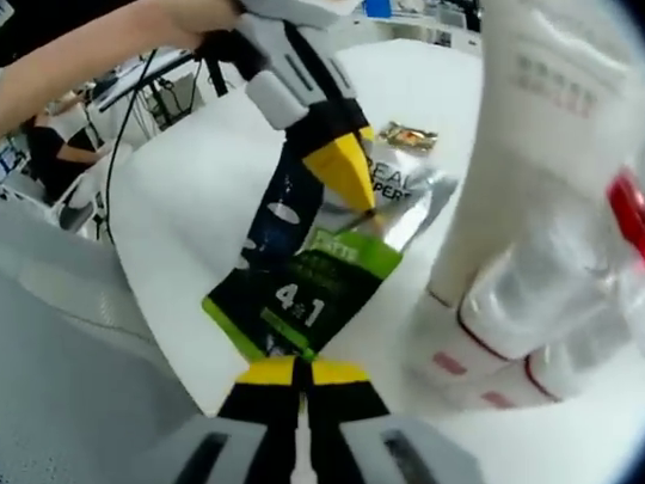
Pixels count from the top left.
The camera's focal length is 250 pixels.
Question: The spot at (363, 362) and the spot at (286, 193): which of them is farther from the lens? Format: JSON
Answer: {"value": "spot at (286, 193)"}

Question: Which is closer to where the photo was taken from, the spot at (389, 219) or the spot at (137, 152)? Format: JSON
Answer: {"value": "spot at (389, 219)"}

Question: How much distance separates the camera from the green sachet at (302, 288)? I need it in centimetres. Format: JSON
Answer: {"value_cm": 15.0}

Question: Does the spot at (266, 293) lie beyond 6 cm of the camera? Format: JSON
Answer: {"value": true}

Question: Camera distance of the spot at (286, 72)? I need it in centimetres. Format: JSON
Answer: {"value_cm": 9.9}

